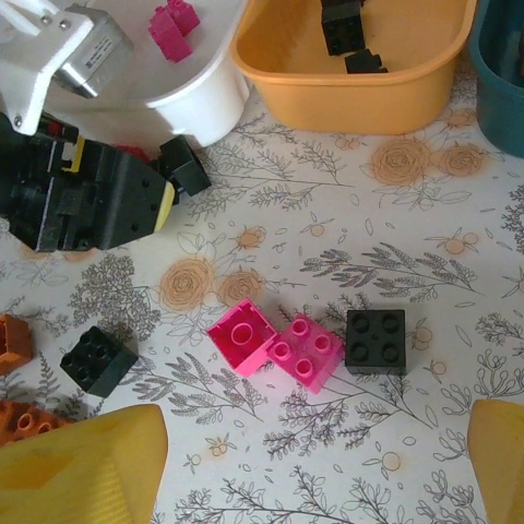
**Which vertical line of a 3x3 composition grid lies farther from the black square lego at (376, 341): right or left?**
Left.

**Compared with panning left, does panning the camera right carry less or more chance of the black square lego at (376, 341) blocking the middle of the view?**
More.

